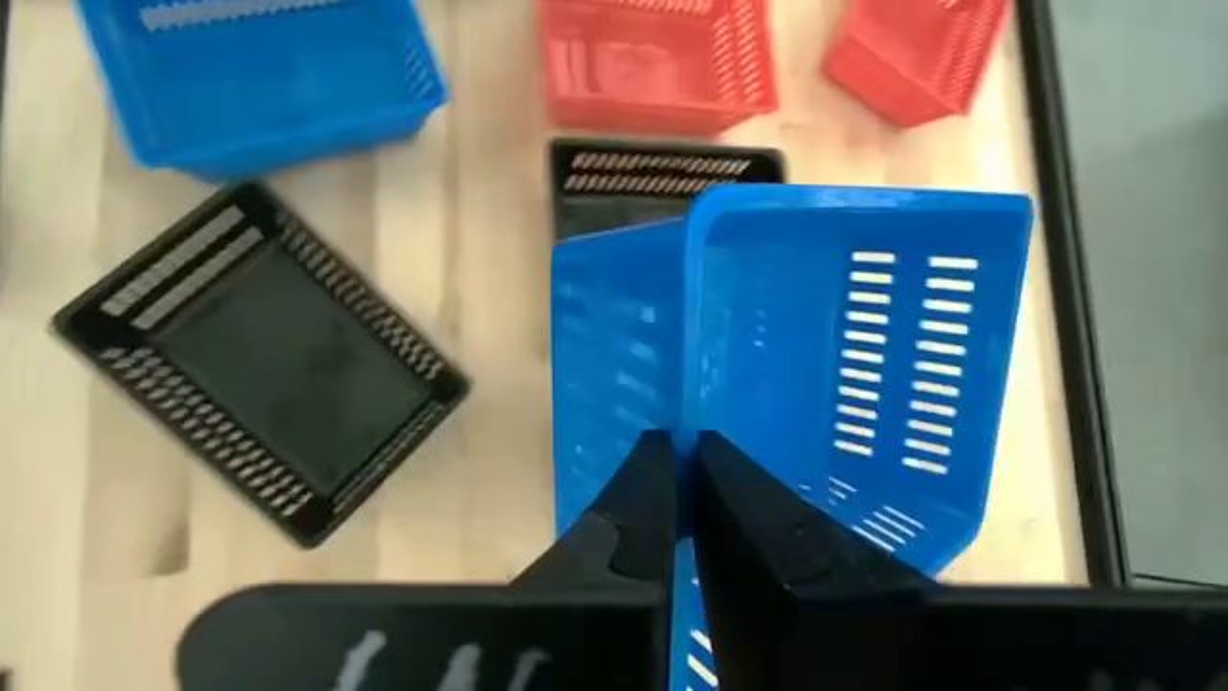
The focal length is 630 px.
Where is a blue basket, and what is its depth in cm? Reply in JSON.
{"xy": [787, 319], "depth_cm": 20.4}
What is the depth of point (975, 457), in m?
0.201
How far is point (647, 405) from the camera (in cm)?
11.2
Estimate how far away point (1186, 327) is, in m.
1.739
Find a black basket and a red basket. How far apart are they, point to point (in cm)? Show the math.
Black basket: pixel (236, 327), depth ≈ 33.6 cm
Red basket: pixel (659, 64), depth ≈ 43.1 cm
Difference in the image plane ≈ 29.9 cm
Depth difference = 43.1 - 33.6 = 9.5 cm
Straight-line distance = √(difference in the image plane² + depth difference²) = √(29.9² + 9.5²) = 31.4 cm
